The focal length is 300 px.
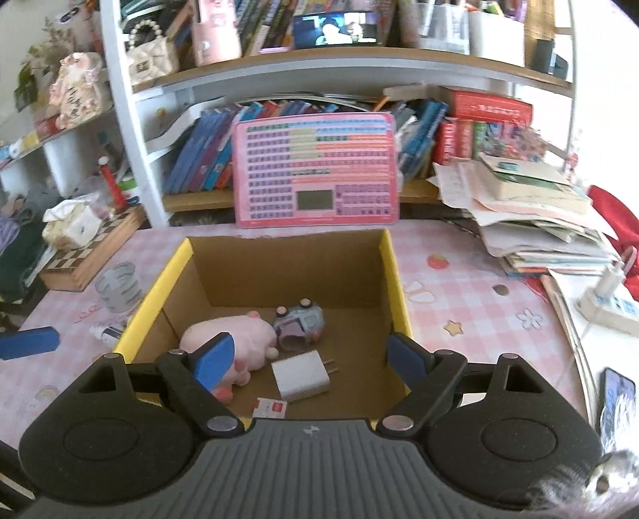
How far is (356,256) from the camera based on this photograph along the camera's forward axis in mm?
331

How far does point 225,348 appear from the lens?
12.1cm

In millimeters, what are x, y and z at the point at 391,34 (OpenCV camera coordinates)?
(153, -436, 420)

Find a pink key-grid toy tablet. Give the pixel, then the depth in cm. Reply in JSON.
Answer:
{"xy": [316, 170], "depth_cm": 53.8}

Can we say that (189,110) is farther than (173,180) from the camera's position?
No

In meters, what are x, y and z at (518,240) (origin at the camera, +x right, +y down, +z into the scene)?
(0.318, -0.038, 0.372)

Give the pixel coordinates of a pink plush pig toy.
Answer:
[236, 339]

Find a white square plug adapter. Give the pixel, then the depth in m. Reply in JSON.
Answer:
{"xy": [300, 379], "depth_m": 0.275}

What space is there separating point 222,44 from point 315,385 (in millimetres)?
541

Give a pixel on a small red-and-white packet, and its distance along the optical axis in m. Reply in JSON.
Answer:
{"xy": [272, 408], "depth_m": 0.265}

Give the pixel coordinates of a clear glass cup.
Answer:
(119, 288)

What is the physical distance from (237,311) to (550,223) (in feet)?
1.61

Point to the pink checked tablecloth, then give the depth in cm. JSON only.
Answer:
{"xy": [459, 304], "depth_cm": 37.0}

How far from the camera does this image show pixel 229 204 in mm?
610

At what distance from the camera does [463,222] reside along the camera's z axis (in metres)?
0.53

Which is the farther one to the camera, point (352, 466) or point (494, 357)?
point (494, 357)

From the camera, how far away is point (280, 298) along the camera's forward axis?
0.38 m

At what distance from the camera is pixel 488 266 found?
427 mm

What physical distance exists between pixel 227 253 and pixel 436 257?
0.33 meters

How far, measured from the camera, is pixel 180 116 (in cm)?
51.7

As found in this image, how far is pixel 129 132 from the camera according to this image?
1.609 ft

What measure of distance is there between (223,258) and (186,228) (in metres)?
0.32

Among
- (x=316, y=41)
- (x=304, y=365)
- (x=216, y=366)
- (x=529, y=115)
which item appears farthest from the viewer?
(x=529, y=115)
